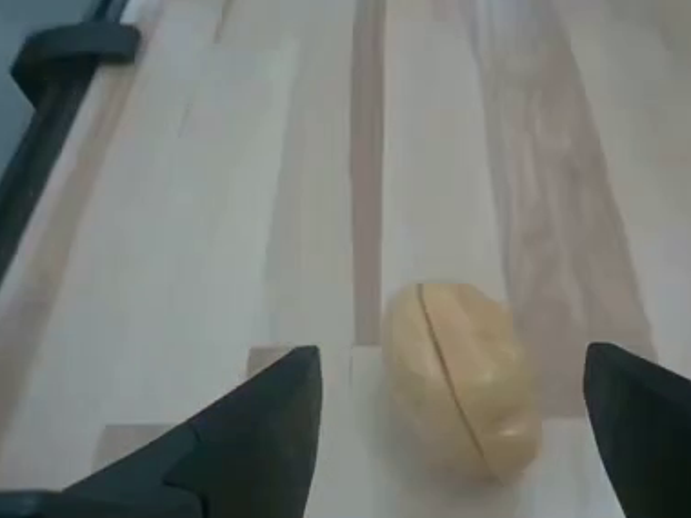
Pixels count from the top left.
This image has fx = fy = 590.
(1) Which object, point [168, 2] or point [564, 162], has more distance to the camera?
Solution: point [168, 2]
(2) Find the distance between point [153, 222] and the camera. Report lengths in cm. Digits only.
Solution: 24.1
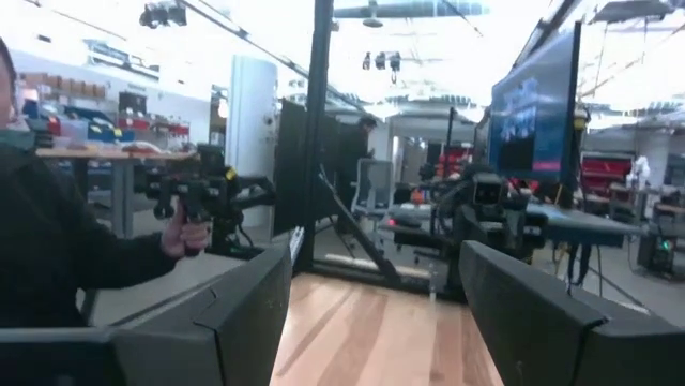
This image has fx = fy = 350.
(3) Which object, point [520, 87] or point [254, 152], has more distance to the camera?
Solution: point [254, 152]
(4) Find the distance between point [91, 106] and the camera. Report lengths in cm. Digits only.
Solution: 404.1
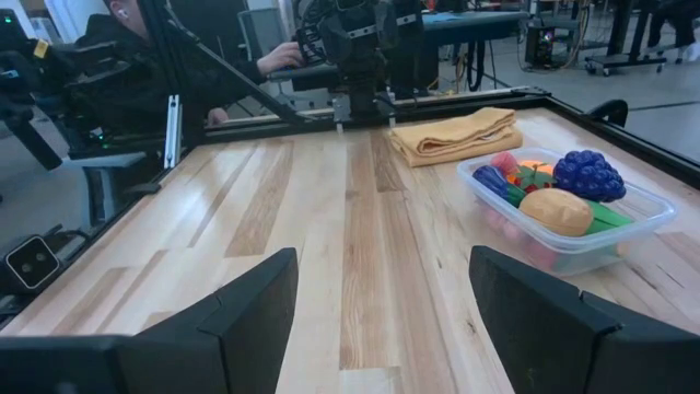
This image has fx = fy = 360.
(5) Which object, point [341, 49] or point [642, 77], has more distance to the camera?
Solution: point [642, 77]
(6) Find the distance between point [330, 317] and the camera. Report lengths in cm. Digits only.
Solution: 30.0
